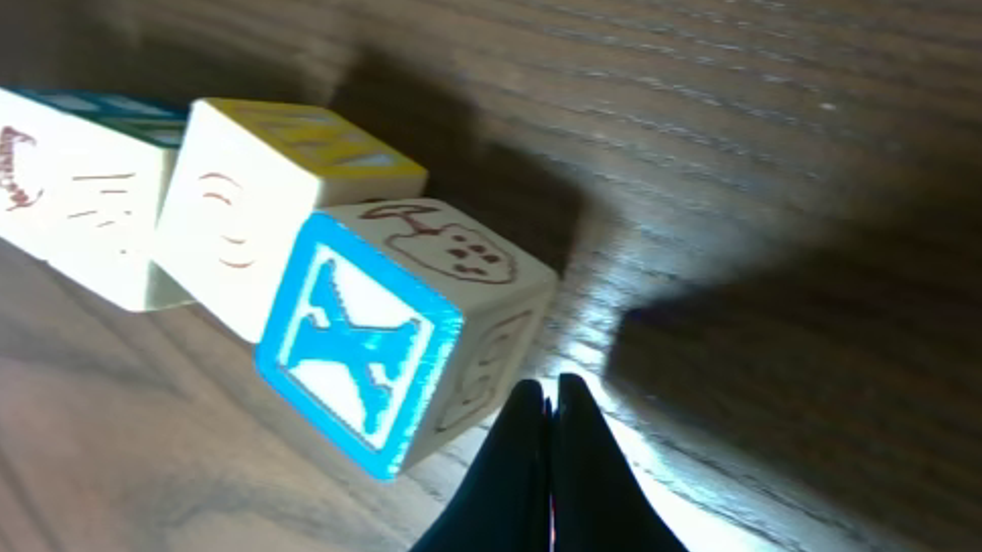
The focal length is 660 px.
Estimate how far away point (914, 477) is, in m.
0.09
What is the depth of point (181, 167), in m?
0.11
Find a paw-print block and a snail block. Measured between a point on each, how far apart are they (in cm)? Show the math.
Paw-print block: pixel (82, 147), depth ≈ 12.1 cm
Snail block: pixel (410, 305), depth ≈ 8.6 cm
Gap in the image plane ≈ 7.2 cm
Depth gap = 12.1 − 8.6 = 3.5 cm
Total distance = √(gap in the image plane² + depth gap²) = √(7.2² + 3.5²) = 8.0 cm
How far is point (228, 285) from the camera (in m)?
0.10
